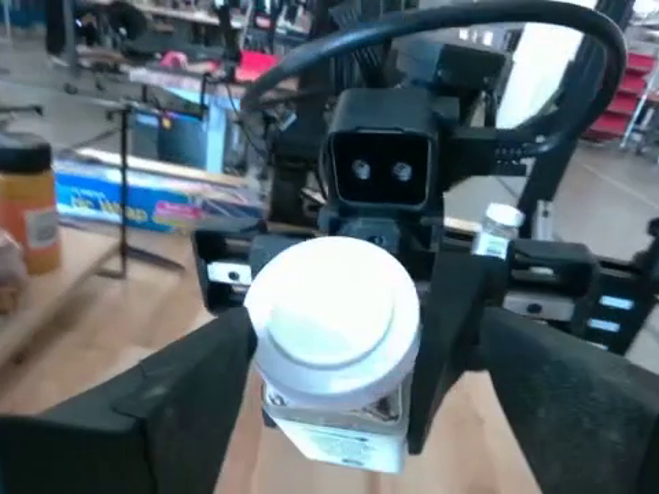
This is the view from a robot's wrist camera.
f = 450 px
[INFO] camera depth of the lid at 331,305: 104 millimetres
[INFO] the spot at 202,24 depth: 4078 millimetres
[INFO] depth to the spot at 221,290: 236 millimetres
